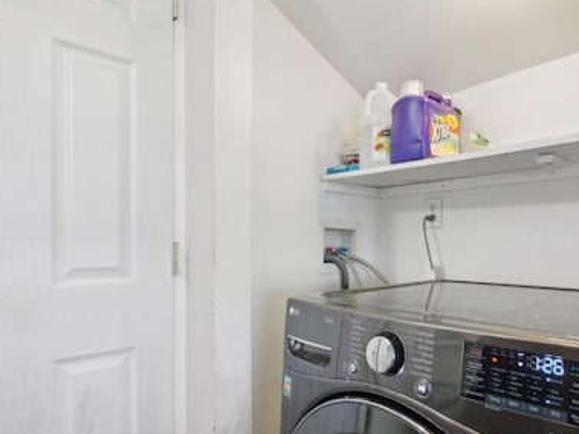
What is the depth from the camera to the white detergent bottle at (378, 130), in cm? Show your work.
Opposite edges: (381, 82), (373, 167)
Actual size parallel to the image plane ≈ 30.6 cm
Size in the image = sqrt((381 - 373)^2 + (167 - 82)^2) = 85 px
Focal length ≈ 400 px
Depth = focal length * actual size / size in the image = 400 * 30.6 / 85 = 144.0 cm
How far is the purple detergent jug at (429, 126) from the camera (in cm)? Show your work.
Opposite edges: (416, 80), (416, 160)
Actual size parallel to the image plane ≈ 25.8 cm
Size in the image = 160 - 80 = 80 px
Depth = focal length * actual size / size in the image = 400 * 25.8 / 80 = 129.0 cm
